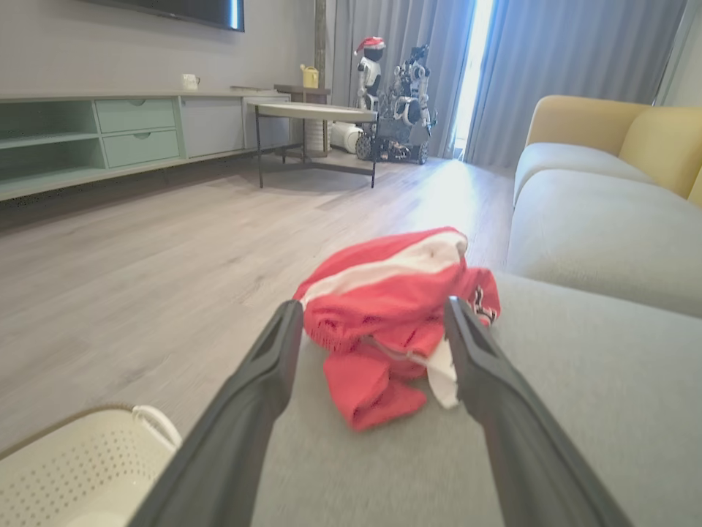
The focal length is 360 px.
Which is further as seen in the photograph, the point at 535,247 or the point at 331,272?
the point at 535,247

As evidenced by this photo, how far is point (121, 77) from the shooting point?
2.00 m

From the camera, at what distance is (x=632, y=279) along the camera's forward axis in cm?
59.1

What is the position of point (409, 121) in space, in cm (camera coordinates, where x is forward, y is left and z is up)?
(335.1, -54.5, 131.9)

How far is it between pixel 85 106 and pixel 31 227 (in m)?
0.56

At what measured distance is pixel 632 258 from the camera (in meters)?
0.63

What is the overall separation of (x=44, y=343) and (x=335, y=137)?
3.21 meters

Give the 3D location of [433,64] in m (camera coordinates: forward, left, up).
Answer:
(3.491, -0.811, 1.944)

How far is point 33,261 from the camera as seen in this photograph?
1.26 meters

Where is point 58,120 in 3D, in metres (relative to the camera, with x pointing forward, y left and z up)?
(1.669, 1.332, 0.653)

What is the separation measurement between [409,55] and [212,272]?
3.20 meters

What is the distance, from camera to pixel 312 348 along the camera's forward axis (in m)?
0.35

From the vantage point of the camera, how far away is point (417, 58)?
328.1 cm

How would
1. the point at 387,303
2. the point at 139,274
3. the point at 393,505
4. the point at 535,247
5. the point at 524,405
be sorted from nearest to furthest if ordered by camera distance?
1. the point at 524,405
2. the point at 393,505
3. the point at 387,303
4. the point at 535,247
5. the point at 139,274

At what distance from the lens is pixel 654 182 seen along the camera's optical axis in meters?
1.58

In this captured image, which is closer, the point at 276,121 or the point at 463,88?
the point at 276,121

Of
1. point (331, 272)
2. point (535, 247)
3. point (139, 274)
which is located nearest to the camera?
point (331, 272)

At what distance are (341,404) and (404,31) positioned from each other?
4.04 metres

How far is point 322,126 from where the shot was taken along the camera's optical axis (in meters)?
3.19

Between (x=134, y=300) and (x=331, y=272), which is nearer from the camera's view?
(x=331, y=272)

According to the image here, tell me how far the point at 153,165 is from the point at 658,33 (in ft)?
12.82

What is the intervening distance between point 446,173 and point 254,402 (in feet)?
10.64

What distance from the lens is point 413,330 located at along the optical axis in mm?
278
